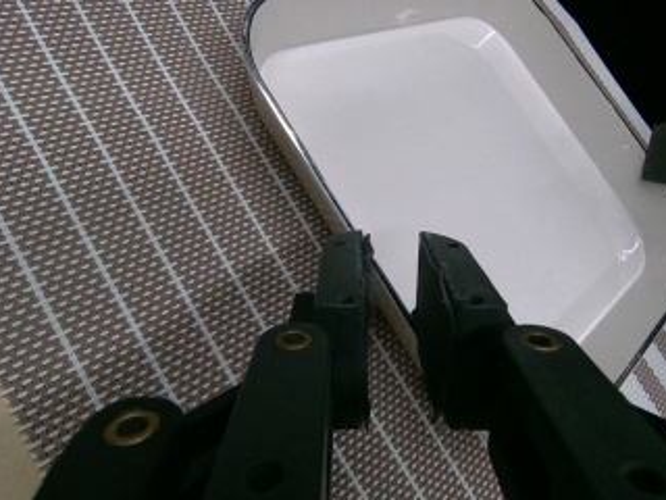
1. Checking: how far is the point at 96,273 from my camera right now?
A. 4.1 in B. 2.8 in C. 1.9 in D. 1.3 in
A.
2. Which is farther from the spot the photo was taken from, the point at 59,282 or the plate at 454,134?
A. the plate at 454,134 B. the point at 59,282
A.
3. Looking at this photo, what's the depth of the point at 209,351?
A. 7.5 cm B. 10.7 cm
B.
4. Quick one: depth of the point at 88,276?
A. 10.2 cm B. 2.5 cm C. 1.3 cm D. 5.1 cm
A.
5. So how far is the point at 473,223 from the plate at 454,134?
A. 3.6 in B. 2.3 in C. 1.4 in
C.
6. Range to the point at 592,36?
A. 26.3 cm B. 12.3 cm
A.
